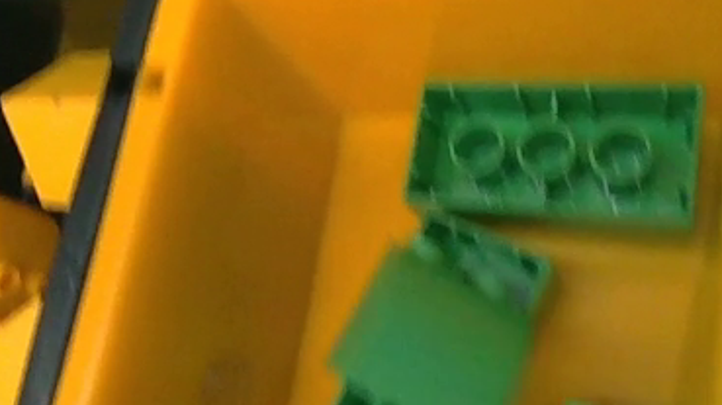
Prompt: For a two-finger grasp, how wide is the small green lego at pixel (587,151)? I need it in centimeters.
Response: About 3.1 centimeters

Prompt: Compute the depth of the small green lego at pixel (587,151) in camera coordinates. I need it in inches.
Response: About 6.8 inches

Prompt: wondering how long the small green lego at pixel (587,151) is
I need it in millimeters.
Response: About 62 millimeters

